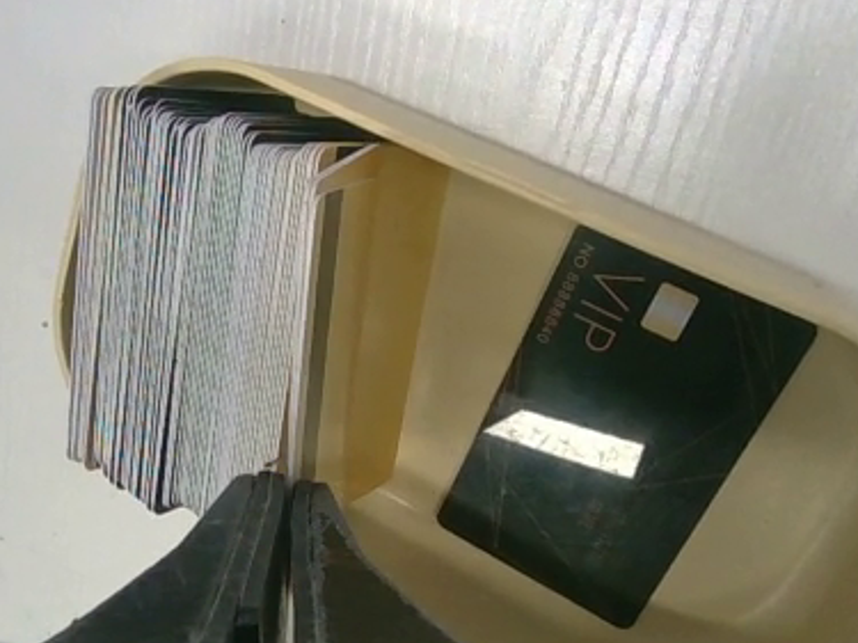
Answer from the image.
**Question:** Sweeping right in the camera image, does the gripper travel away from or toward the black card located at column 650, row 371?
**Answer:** Toward.

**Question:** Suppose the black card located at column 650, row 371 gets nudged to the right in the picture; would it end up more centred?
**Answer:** No.

